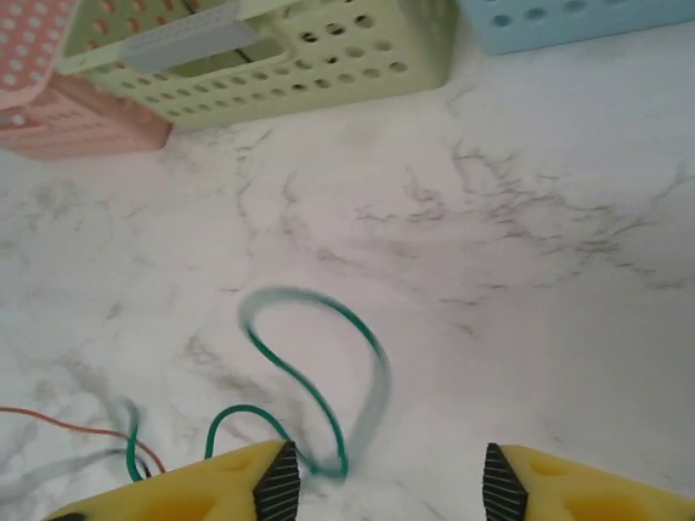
- tool tip to the pink basket at (55, 117) along axis: 259mm.
- the green basket at (207, 29) forward separation from the fingertips along the approach axis: 155mm.
- end-effector offset to the light blue basket at (512, 17): Right: 49mm; up: 85mm; forward: 157mm.
- claw alignment to the pink basket at (55, 117): Left: 222mm; up: 34mm.
- the green basket at (207, 29) vert. offset from the gripper axis, wrist cam: Up: 81mm.
- sideways alignment to the green basket at (207, 29): Left: 78mm.
